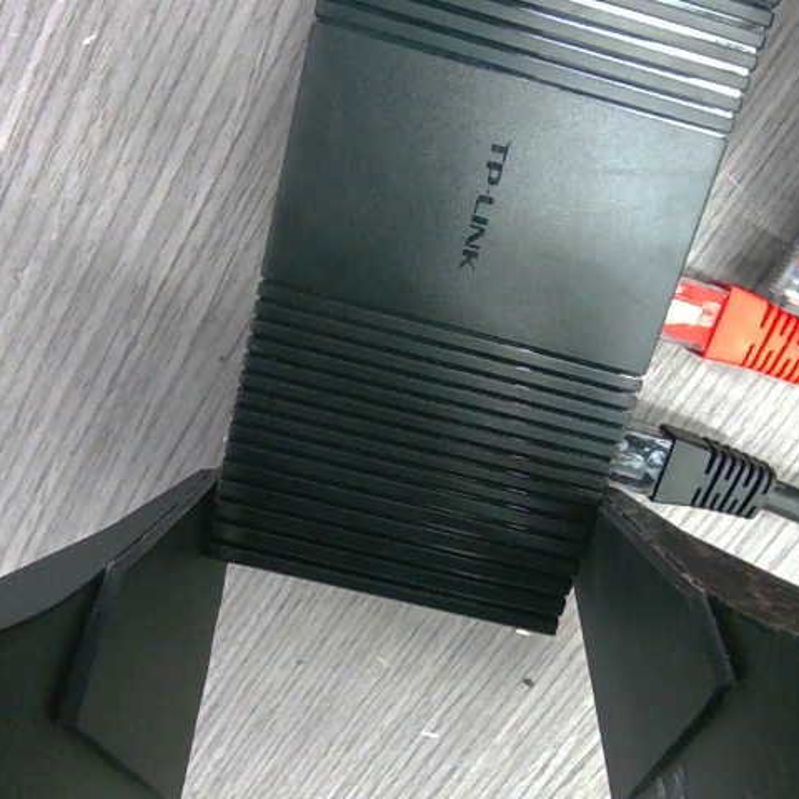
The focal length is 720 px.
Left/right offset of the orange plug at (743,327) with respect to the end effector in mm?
62 mm right.
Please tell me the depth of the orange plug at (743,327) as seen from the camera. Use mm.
127 mm.
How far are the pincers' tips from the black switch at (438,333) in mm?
45 mm.
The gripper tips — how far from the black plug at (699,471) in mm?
60 mm.
